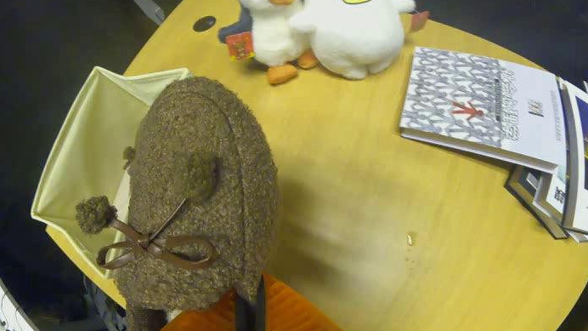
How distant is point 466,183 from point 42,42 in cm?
109.1

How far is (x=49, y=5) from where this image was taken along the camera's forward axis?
43.4 cm

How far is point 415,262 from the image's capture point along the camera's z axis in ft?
1.080

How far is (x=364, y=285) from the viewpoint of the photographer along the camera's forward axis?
1.079 feet

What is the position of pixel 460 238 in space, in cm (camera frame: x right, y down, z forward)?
(23.7, 11.3, 32.9)

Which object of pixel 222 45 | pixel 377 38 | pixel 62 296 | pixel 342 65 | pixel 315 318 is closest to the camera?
pixel 315 318

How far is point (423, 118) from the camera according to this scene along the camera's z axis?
1.116 feet

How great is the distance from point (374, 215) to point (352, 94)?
21.2 centimetres

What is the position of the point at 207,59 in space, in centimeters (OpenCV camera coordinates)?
(-16.4, -24.4, 49.7)

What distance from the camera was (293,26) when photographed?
332mm

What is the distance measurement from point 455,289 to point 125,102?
61.8cm

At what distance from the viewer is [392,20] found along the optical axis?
0.318 meters

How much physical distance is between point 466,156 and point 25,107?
3.658 feet

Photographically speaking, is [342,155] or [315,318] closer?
[315,318]

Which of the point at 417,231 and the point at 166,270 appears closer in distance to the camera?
the point at 166,270

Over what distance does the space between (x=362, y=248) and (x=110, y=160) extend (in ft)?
1.407

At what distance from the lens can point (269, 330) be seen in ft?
0.280

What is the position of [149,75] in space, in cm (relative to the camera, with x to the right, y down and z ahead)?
(-15.9, -11.9, 26.8)

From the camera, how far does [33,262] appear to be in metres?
0.741

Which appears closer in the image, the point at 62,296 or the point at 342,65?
the point at 342,65

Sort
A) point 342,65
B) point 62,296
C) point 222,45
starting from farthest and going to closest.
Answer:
point 62,296 → point 222,45 → point 342,65

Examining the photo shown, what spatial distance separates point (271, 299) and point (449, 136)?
31.2 centimetres

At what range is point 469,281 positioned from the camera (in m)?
0.305
